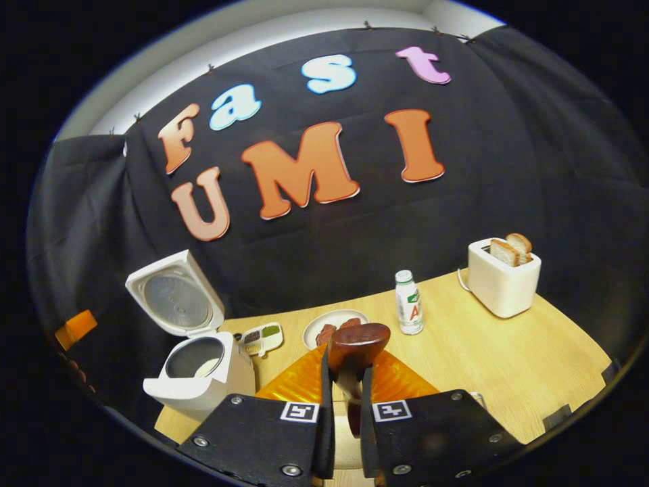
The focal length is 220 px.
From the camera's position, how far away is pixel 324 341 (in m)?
0.55

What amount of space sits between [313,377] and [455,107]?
2.963 feet

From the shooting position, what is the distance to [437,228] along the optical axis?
0.68m

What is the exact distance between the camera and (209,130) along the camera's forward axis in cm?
67.8

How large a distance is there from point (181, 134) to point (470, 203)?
124.6cm

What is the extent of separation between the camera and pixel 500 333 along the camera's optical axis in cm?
33.4

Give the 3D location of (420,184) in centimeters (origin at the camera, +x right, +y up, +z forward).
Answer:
(31.6, 22.4, 64.0)

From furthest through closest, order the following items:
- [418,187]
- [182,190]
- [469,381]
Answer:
[182,190] > [418,187] > [469,381]

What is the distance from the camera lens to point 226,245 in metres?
0.83

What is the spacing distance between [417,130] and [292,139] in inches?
16.74

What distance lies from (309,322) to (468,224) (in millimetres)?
694

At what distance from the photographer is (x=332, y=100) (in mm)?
588

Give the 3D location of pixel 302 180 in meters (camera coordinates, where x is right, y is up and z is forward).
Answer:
(-0.077, 0.239, 0.697)

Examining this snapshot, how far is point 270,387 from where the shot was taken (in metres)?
0.08

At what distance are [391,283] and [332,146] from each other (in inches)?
23.40

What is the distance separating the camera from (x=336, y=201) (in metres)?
0.71

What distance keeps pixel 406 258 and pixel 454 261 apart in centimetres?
19.7

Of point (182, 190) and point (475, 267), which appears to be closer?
point (475, 267)

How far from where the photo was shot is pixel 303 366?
0.343ft

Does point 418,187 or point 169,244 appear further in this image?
point 169,244

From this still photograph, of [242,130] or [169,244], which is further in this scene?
[169,244]

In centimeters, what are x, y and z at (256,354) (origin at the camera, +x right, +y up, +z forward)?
(-22.6, -39.8, 57.8)

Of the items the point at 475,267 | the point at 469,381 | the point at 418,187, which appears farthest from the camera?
the point at 418,187
